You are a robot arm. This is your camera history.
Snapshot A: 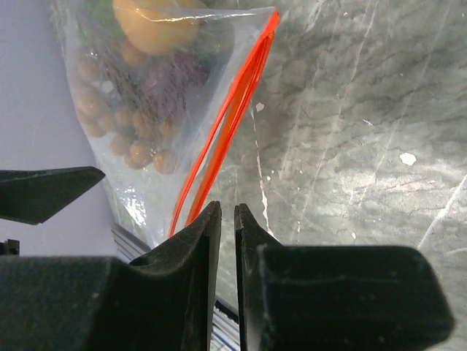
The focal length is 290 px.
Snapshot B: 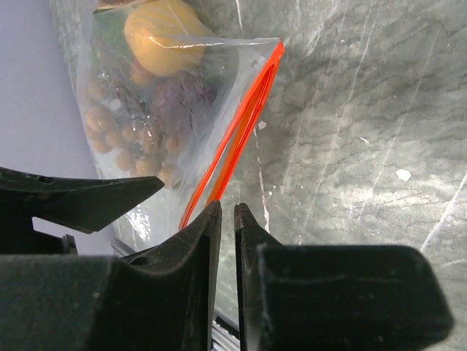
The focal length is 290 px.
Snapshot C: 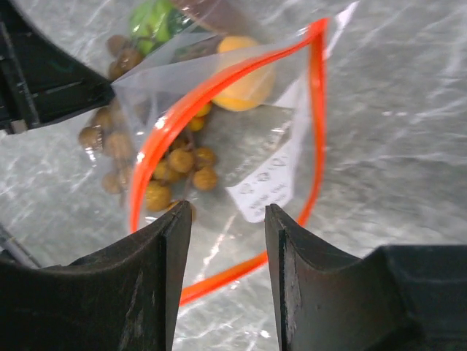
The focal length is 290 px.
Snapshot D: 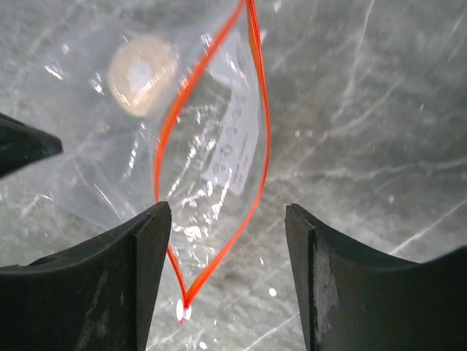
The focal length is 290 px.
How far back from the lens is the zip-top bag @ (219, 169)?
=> Its depth is about 0.28 meters.
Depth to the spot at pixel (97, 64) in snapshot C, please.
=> The spot at pixel (97, 64) in snapshot C sits about 0.34 meters away.
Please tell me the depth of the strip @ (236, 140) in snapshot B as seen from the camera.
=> Maybe 0.16 meters.
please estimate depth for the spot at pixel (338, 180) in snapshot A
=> The depth is 0.20 meters.
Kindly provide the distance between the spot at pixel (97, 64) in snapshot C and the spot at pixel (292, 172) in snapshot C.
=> About 0.26 meters.
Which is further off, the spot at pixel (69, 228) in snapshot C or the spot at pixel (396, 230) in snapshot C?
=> The spot at pixel (69, 228) in snapshot C lies farther out.
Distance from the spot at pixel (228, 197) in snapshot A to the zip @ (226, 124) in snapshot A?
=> Just about 0.16 meters.
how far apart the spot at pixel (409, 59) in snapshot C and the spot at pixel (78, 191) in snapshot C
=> ~0.37 meters
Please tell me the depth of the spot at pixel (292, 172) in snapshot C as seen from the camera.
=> Somewhere near 0.26 meters.
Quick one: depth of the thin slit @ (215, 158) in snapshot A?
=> That's 0.16 meters.
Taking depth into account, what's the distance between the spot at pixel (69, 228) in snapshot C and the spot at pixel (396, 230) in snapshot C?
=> Estimated: 0.37 meters.
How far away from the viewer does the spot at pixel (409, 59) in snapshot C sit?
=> Roughly 0.23 meters.
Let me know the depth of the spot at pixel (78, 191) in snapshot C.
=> 0.35 meters or so.
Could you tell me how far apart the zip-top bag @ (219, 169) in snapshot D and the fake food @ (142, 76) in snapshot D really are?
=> They're about 0.11 meters apart.
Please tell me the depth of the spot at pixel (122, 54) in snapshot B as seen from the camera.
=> 0.26 meters from the camera.
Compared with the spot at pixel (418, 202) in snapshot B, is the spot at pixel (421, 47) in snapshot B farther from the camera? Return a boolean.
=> False
